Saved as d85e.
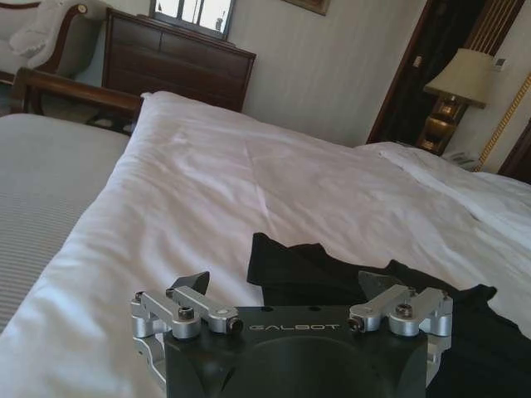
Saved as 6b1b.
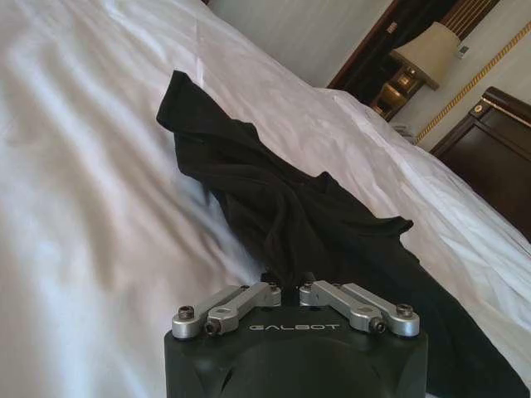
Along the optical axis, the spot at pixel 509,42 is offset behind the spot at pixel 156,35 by 1.51 m.
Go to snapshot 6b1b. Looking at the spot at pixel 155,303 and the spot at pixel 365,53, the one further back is the spot at pixel 365,53.
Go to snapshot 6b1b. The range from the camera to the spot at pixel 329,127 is 0.90 m.
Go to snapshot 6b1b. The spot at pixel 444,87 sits 2.37 m from the camera.
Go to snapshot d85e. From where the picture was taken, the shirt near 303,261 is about 0.45 m away.
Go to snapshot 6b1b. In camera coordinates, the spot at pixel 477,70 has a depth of 2.21 m.
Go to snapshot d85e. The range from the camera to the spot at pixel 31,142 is 1.00 m.
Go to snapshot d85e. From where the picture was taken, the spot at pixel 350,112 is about 3.59 m away.
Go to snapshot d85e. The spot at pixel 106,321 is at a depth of 0.32 m.
